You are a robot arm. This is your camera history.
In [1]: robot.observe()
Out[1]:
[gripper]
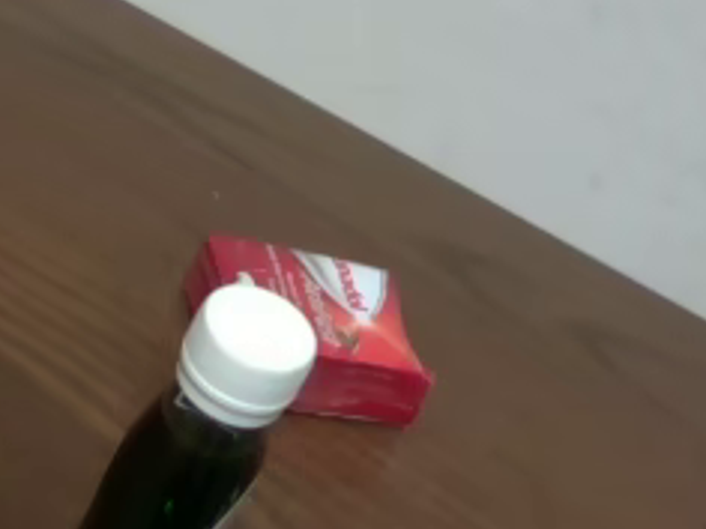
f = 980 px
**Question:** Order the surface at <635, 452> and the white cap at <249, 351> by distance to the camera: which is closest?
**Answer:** Of the surface at <635, 452> and the white cap at <249, 351>, the camera is closer to the white cap at <249, 351>.

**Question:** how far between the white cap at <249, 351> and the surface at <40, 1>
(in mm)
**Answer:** The actual distance between the white cap at <249, 351> and the surface at <40, 1> is close to 452mm.

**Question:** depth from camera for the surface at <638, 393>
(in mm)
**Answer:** The photo places the surface at <638, 393> at a depth of 528mm.

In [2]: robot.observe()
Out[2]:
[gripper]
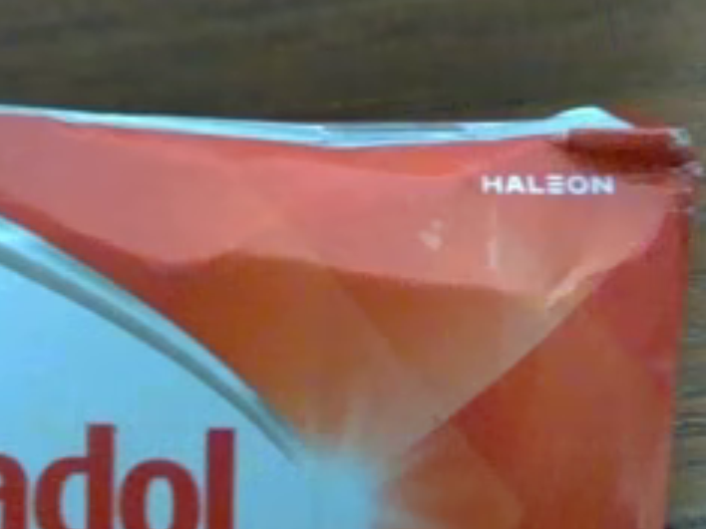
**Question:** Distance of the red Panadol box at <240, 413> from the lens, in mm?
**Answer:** The red Panadol box at <240, 413> is at a depth of 68mm.

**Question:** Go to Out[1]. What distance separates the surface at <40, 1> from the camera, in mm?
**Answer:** Seen from the camera, the surface at <40, 1> lies at a depth of 591mm.

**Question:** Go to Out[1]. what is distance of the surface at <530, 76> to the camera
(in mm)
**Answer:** The z-distance from the camera to the surface at <530, 76> is 606mm.

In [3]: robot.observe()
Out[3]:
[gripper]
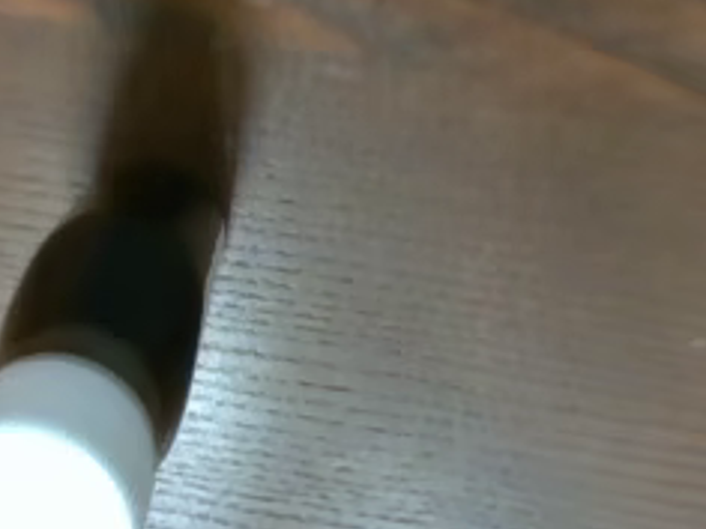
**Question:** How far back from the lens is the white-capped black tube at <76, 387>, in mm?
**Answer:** As far as I can tell, the white-capped black tube at <76, 387> is 126mm from the camera.

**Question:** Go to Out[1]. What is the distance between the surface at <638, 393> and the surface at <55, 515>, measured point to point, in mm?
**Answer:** The surface at <638, 393> and the surface at <55, 515> are 331mm apart.

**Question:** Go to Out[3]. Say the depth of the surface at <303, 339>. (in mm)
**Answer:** Measured from the camera, the surface at <303, 339> is 235mm away.

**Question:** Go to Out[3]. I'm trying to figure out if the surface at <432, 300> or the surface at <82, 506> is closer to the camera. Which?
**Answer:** Looking at the surface at <432, 300> and the surface at <82, 506>, the camera sits closer to the surface at <82, 506>.

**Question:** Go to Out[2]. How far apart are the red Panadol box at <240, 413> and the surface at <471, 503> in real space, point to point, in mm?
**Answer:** The real-world distance between the red Panadol box at <240, 413> and the surface at <471, 503> is approximately 17mm.

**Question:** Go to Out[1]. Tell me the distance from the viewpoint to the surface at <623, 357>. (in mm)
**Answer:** Relative to the camera, the surface at <623, 357> sits at a depth of 554mm.

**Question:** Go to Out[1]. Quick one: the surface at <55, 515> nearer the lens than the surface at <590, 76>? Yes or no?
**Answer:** yes

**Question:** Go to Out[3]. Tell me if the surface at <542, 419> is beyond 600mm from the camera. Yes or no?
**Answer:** no

